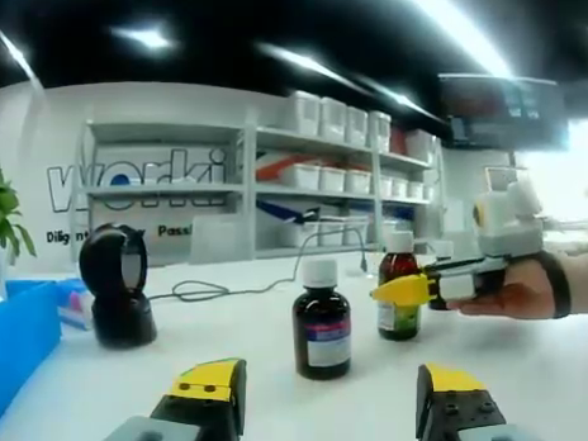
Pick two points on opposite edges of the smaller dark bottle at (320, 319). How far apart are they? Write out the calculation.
Actual size ≈ 4.8 cm
Opposite edges: (293, 319), (350, 319)
Size in pixels = 350 − 293 = 57 px
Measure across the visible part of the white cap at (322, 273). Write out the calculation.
Actual size ≈ 2.8 cm
Opposite edges: (303, 273), (336, 273)
Size in pixels = 336 − 303 = 33 px
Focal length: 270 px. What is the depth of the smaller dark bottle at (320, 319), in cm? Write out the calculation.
Depth = focal length × actual size ÷ size in pixels = 270 × 4.8 ÷ 57 = 22.7 cm
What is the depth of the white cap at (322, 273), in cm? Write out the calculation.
Depth = focal length × actual size ÷ size in pixels = 270 × 2.8 ÷ 33 = 22.9 cm
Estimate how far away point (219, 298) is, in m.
0.507
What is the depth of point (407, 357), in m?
0.250
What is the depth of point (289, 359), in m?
0.261
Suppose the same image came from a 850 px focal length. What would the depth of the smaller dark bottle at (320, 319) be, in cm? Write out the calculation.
Depth = focal length × actual size ÷ size in pixels = 850 × 4.8 ÷ 57 = 71.6 cm
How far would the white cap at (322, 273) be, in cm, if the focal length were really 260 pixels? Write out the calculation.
Depth = focal length × actual size ÷ size in pixels = 260 × 2.8 ÷ 33 = 22.1 cm
